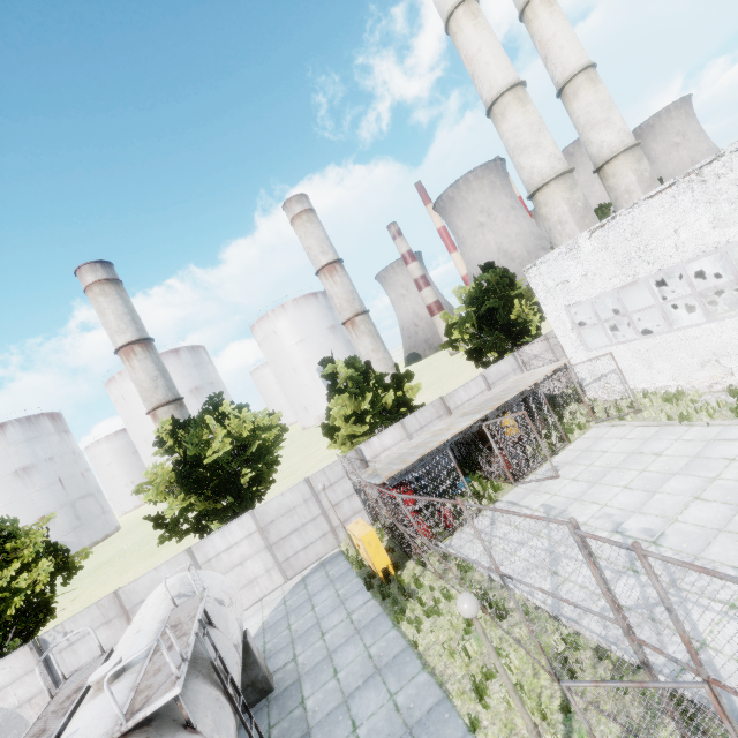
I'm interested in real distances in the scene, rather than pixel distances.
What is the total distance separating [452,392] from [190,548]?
15040mm

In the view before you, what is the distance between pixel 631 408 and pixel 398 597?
12.5 m

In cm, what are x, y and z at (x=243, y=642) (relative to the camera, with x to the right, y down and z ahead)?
(-363, 795, 1071)

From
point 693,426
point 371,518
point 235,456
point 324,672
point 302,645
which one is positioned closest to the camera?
point 324,672

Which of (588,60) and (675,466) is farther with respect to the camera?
(588,60)

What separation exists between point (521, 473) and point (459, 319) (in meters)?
12.3

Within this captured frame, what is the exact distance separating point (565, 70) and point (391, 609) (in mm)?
33954

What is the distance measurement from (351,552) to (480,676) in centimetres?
922

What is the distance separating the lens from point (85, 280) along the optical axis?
57.4m

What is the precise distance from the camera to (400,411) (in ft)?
71.2

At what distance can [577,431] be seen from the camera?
16.7 metres

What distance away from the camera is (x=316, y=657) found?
1122 cm

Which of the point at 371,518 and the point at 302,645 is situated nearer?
the point at 302,645

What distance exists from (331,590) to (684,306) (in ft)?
70.5

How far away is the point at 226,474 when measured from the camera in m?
20.9

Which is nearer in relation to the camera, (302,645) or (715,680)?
(715,680)

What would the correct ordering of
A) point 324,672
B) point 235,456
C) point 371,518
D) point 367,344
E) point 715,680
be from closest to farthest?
point 715,680
point 324,672
point 371,518
point 235,456
point 367,344

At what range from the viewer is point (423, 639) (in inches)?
386

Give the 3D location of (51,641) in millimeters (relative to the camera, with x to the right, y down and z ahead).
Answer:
(-12551, 10774, 14578)

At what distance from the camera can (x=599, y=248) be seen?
15.8 meters

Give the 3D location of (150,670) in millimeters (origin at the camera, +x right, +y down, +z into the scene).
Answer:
(-3960, 5465, 6688)

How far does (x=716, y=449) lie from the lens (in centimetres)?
1120

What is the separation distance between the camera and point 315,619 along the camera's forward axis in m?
13.2
